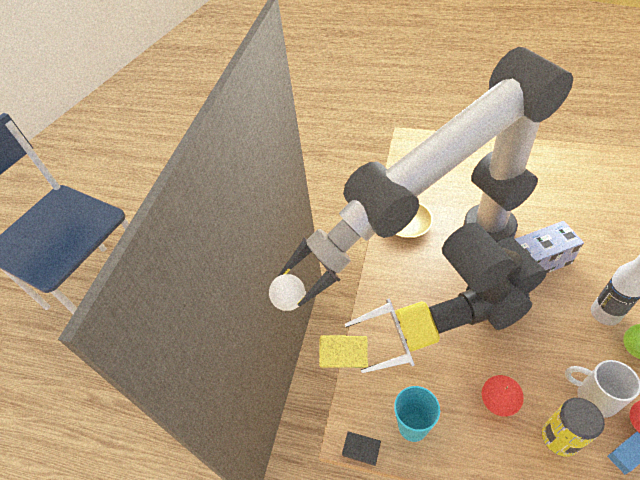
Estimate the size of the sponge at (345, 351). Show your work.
Physical size ≈ 8.8 cm
Opposite edges: (319, 351), (367, 351)
Size in pixels = 367 - 319 = 48 px
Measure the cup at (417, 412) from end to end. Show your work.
Physical size ≈ 8.5 cm
Opposite edges: (411, 386), (424, 436)
Size in pixels = sqrt((424 - 411)^2 + (436 - 386)^2) = 52 px
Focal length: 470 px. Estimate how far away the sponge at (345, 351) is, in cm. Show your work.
Distance = focal length * physical size / size in pixels = 470 * 8.8 / 48 = 86.2 cm
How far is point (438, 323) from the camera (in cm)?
88.1
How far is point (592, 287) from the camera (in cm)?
105.0
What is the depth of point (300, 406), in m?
1.873
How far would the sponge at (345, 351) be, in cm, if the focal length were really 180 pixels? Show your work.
Distance = focal length * physical size / size in pixels = 180 * 8.8 / 48 = 33.0 cm
